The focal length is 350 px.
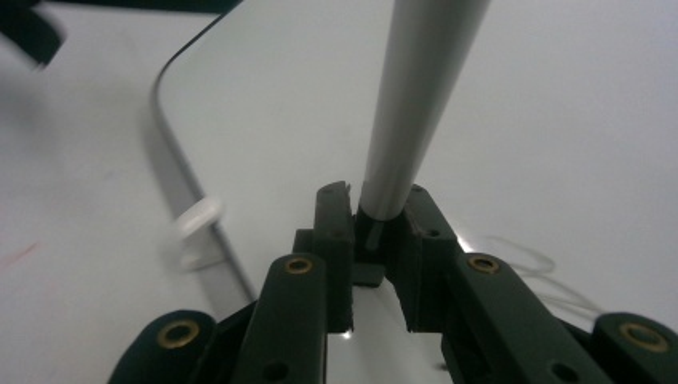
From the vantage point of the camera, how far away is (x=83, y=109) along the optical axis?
224 mm

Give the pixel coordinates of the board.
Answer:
[560, 127]

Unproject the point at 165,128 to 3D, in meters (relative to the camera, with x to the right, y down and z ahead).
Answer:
(-0.093, -0.034, 0.187)

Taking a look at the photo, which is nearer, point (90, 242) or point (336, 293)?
point (336, 293)

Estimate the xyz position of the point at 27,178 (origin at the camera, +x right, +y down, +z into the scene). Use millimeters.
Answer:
(-159, -7, 177)

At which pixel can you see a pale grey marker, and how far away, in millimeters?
(416, 96), 58 millimeters

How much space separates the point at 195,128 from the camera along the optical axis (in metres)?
0.176

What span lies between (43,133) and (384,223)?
218 millimetres

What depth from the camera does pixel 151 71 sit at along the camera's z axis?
0.276 metres

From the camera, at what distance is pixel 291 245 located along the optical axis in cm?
13.0

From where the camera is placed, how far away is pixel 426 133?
0.213 ft

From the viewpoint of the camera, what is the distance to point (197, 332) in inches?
2.27

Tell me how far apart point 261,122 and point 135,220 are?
83mm

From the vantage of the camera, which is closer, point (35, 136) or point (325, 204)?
point (325, 204)

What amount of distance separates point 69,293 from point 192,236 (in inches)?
2.18

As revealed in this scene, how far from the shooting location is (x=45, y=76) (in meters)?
0.238

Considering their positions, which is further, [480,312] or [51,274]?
[51,274]

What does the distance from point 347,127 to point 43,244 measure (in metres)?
0.145

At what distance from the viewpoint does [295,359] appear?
0.162 feet
